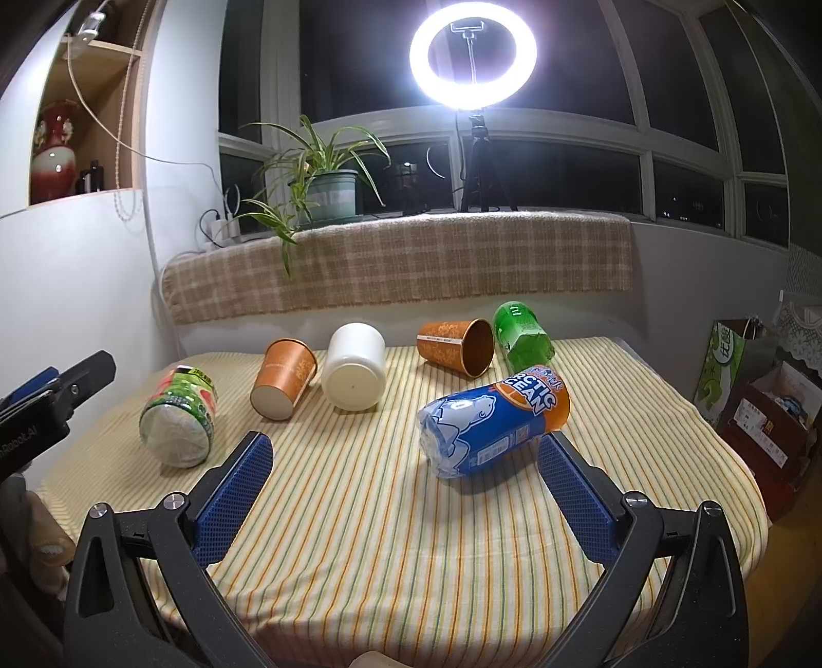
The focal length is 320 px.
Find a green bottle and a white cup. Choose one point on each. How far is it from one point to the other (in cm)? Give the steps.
Green bottle: pixel (522, 329), depth ≈ 37.0 cm
White cup: pixel (356, 368), depth ≈ 32.0 cm
Gap across the image ≈ 19.8 cm
Depth gap = 37.0 - 32.0 = 5.0 cm
Distance = sqrt(gap across the image^2 + depth gap^2) = sqrt(19.8^2 + 5.0^2) = 20.4 cm
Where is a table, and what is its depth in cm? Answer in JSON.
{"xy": [411, 540], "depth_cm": 18.8}
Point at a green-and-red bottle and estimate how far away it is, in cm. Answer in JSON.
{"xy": [180, 424], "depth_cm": 24.2}
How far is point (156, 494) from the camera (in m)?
0.215
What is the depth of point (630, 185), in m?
1.023
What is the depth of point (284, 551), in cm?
17.8
